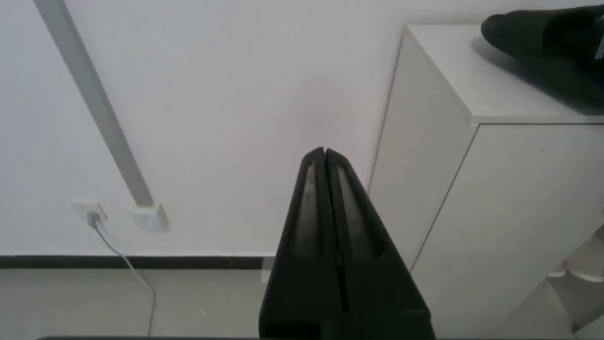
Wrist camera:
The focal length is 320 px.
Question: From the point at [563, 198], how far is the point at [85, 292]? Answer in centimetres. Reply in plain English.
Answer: The segment joining the point at [563, 198] and the point at [85, 292] has a length of 109.0cm.

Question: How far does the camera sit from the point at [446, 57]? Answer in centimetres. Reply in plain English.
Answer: The depth of the point at [446, 57] is 38.6cm.

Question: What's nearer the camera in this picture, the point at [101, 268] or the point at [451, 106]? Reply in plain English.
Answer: From the camera's viewpoint, the closer of the point at [101, 268] and the point at [451, 106] is the point at [451, 106].

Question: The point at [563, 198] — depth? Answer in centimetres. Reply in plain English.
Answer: The z-distance from the camera to the point at [563, 198] is 36.3cm.

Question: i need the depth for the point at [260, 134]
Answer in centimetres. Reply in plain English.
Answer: The point at [260, 134] appears at a camera distance of 62.0cm.

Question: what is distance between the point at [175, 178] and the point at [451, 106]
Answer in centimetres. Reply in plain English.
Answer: The real-world distance between the point at [175, 178] and the point at [451, 106] is approximately 56.6cm.

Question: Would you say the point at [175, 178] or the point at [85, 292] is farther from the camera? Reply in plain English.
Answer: For the point at [175, 178] versus the point at [85, 292], the deeper object is the point at [85, 292].

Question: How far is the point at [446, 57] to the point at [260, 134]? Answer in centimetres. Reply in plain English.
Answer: Between the point at [446, 57] and the point at [260, 134], the distance is 35.0cm.

